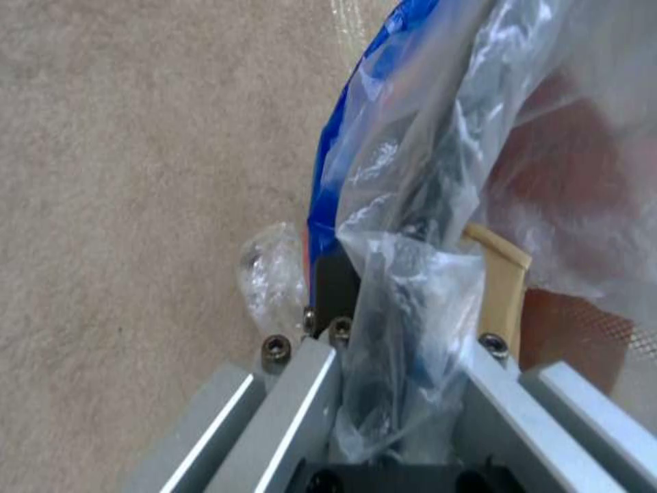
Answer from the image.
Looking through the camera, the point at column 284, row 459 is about 6.5 cm away.
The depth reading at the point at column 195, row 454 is 6.5 cm.
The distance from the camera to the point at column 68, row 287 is 31.0 cm.
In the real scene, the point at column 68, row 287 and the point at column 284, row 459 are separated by 34.0 cm, point to point.
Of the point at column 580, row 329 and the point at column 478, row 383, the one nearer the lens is the point at column 478, row 383.
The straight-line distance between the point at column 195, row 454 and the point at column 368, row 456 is 4.1 cm.
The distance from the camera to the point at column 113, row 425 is 31.5 cm.
